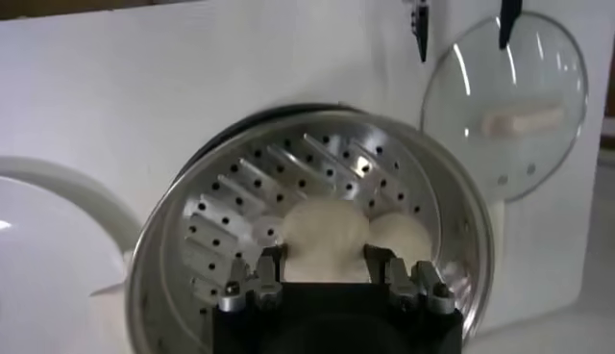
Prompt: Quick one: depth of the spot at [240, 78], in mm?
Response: 397 millimetres.

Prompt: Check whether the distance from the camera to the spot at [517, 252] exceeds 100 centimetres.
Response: Nope.

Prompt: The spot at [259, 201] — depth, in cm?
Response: 29.2 centimetres.

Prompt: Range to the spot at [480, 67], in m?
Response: 0.458 metres.

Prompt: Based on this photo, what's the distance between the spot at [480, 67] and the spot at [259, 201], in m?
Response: 0.386 metres.

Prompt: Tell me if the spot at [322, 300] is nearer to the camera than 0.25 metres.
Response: Yep.

